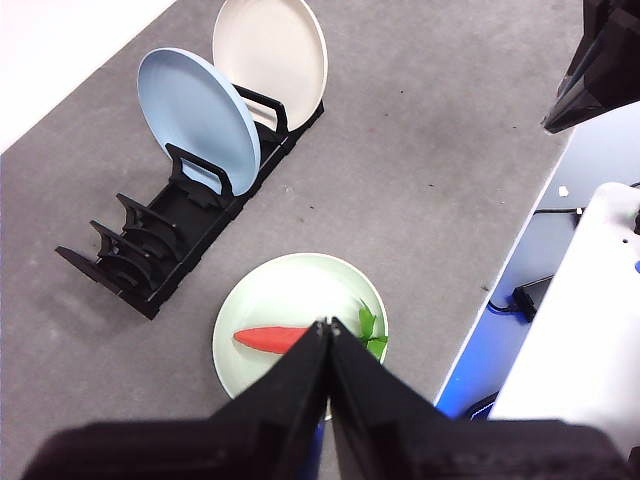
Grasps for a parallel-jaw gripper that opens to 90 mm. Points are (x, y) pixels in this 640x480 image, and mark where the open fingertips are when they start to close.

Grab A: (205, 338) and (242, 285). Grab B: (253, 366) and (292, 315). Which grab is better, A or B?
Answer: B

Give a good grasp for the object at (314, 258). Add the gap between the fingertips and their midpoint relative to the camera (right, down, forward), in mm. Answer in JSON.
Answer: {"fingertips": [[279, 322], [281, 359]], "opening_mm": 46, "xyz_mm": [-55, 117, 534]}

